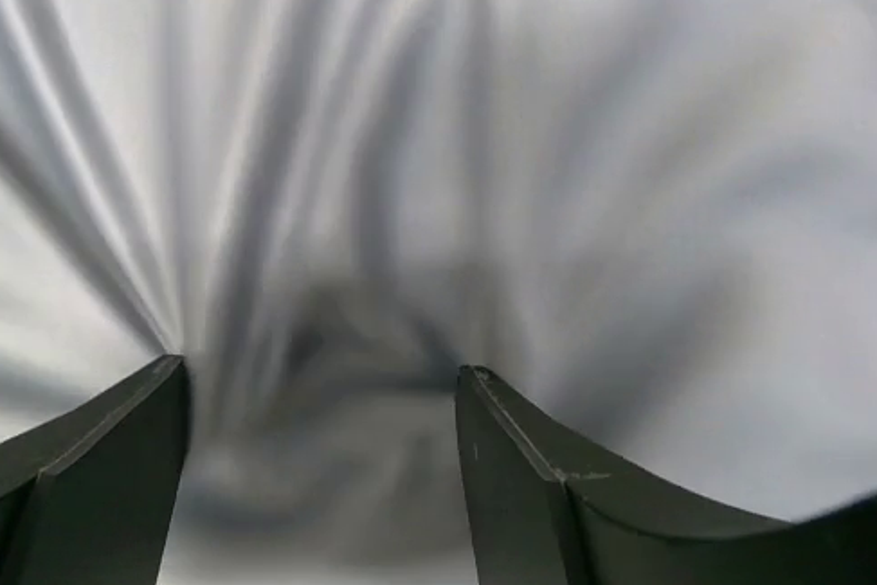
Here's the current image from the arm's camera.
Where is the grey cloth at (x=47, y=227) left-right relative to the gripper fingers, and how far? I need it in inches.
Left: 2.3in
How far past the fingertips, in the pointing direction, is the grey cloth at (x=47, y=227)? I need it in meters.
0.023m
